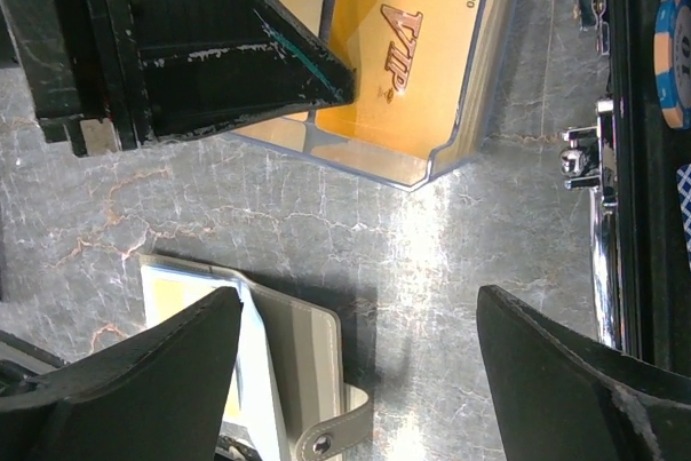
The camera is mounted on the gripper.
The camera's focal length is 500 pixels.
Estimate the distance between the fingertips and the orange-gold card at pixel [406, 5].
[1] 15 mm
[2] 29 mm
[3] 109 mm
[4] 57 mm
[3] 109 mm

